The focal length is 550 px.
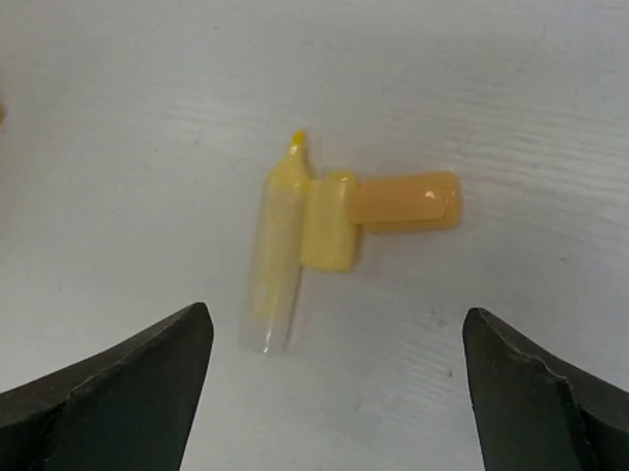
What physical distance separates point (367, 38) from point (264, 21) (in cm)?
5.2

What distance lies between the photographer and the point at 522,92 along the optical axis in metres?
0.218

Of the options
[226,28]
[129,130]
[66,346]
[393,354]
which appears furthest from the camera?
[66,346]

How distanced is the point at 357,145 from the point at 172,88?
10.2cm

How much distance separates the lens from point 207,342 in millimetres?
155

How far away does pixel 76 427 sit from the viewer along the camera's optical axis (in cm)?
8.3

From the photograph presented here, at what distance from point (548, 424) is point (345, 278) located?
0.170 metres

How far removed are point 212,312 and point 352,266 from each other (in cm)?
7.8

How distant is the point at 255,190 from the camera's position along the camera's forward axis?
0.871ft

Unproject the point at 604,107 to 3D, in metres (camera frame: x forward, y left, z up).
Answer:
(0.206, -0.113, 0.050)

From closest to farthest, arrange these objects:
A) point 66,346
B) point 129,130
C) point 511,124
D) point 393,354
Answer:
point 511,124 < point 393,354 < point 129,130 < point 66,346

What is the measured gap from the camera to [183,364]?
13.1 centimetres

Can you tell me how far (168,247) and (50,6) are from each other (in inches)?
5.78

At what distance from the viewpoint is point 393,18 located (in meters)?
0.237

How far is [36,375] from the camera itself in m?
0.325

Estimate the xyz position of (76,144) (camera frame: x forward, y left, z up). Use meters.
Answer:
(0.306, 0.128, 0.049)

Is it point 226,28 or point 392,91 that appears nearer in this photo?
point 392,91

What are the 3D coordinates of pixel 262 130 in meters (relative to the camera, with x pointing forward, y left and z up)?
(0.263, 0.024, 0.049)

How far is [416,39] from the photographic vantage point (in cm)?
23.4

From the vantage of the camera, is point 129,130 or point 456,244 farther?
point 129,130

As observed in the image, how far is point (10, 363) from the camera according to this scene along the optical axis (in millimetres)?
332

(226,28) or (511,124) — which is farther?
(226,28)

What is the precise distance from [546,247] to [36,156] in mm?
272
